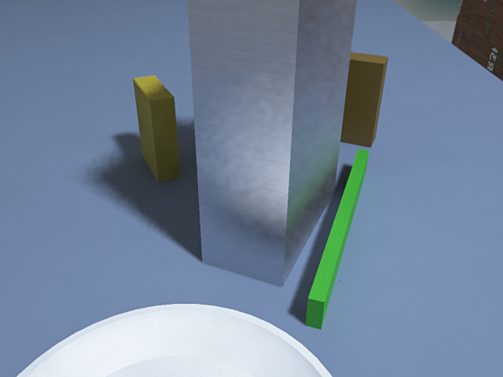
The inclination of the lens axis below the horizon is 32°.
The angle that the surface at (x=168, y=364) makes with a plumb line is 90°.
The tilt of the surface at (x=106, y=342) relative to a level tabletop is 40°.
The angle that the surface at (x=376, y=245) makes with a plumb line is 90°.
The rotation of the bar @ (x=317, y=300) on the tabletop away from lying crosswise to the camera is 71°.
